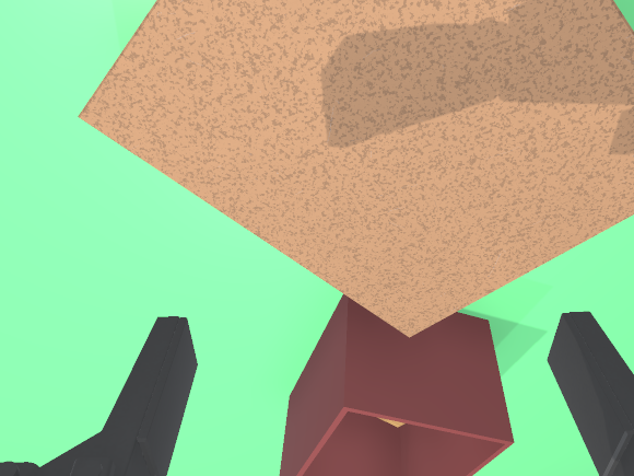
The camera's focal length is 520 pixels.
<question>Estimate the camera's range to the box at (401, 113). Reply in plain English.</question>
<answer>That's 19.5 cm.</answer>
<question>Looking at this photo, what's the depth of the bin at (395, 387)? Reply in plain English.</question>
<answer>Estimated at 29.1 cm.</answer>
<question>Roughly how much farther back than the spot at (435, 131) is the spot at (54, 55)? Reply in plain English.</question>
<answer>The spot at (54, 55) is 4.7 cm farther back.</answer>
